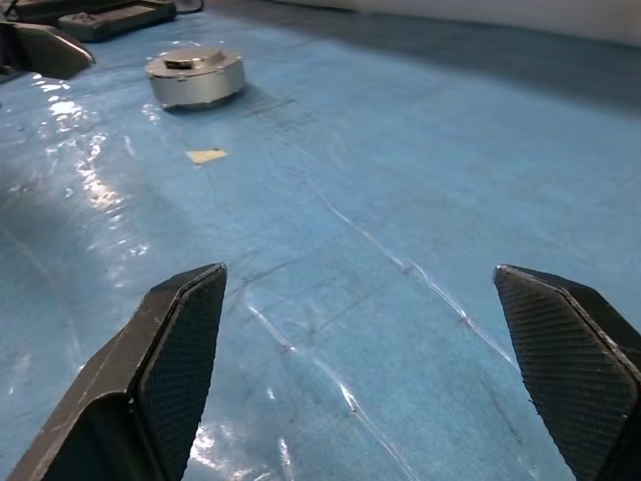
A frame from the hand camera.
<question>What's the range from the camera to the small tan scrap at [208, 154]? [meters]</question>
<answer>0.283 meters</answer>
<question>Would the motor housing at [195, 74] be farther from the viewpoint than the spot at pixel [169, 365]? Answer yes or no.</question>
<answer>Yes</answer>
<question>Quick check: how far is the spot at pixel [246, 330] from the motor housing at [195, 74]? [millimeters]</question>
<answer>266 millimeters</answer>
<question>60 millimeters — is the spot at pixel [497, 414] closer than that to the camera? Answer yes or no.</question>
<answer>No</answer>
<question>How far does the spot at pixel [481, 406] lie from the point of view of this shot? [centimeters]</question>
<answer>12.8 centimeters</answer>
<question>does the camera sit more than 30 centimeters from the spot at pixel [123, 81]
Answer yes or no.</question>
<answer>Yes</answer>
